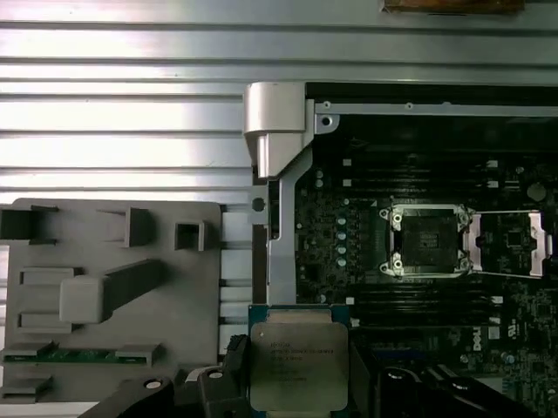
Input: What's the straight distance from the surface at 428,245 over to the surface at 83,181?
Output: approx. 369 millimeters
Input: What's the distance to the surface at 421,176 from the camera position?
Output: approx. 356 millimeters
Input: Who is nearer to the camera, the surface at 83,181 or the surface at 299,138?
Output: the surface at 299,138
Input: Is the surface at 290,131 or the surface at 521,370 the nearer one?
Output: the surface at 290,131
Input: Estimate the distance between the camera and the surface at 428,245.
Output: approx. 353 millimeters
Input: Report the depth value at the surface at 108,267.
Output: approx. 358 millimeters
